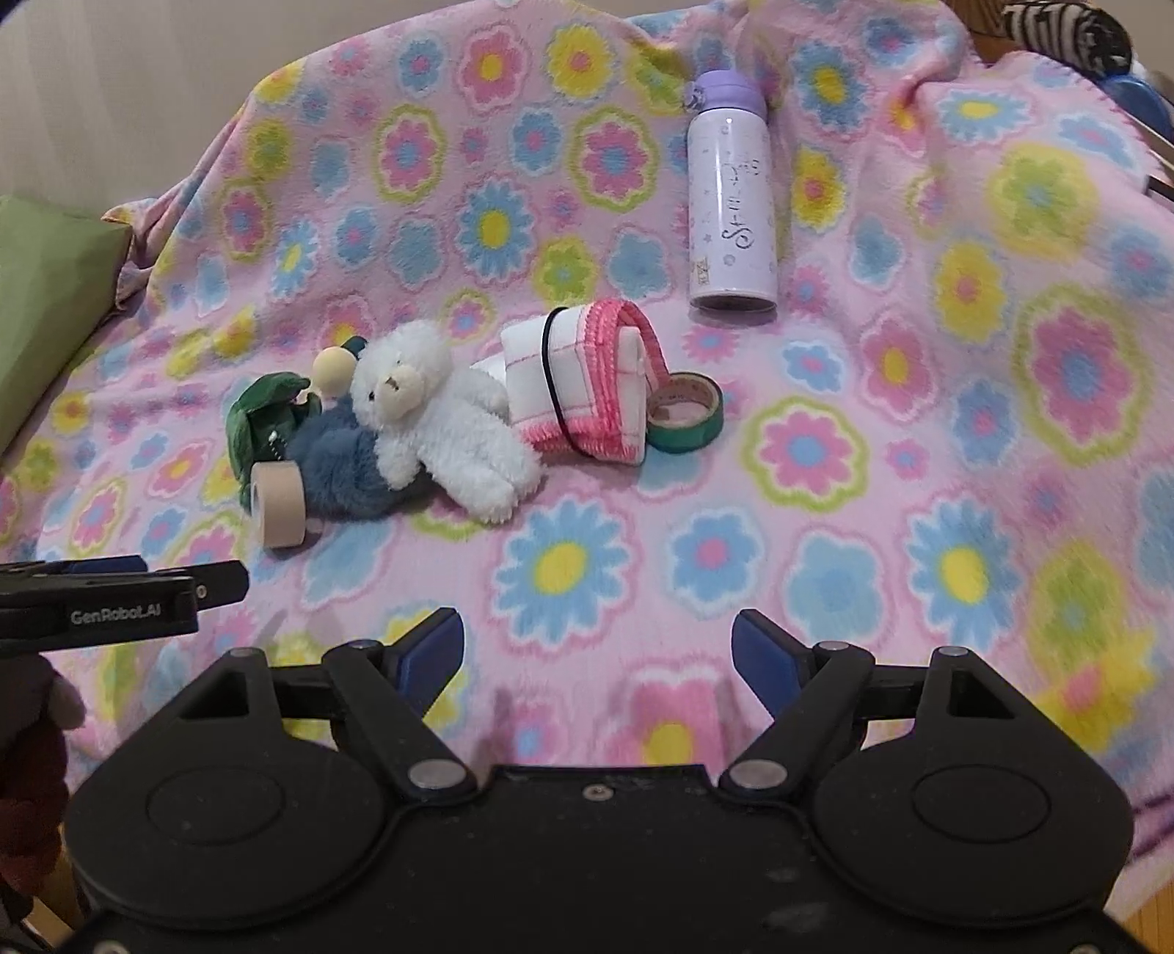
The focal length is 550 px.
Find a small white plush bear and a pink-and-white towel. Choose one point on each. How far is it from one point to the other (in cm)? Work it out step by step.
Small white plush bear: pixel (434, 415), depth ≈ 25.8 cm
Pink-and-white towel: pixel (605, 349), depth ≈ 23.6 cm
Difference in the image plane ≈ 8.7 cm
Depth difference = 25.8 - 23.6 = 2.2 cm
Distance = √(difference in the image plane² + depth difference²) = √(8.7² + 2.2²) = 9.0 cm
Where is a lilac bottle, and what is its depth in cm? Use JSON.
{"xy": [731, 207], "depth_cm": 33.1}
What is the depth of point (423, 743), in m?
0.061
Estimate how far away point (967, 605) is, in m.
0.200
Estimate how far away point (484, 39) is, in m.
0.312
